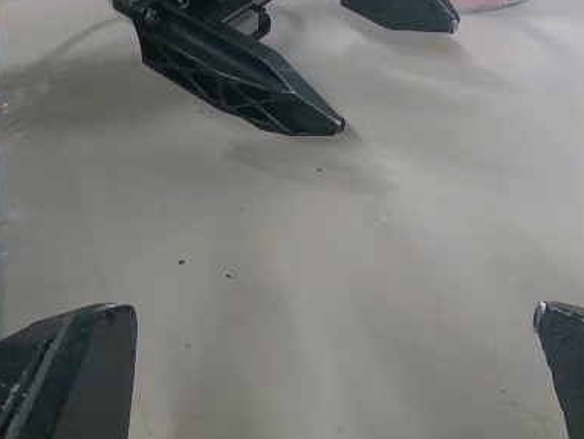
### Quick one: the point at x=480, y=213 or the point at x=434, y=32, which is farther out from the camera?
point at x=434, y=32

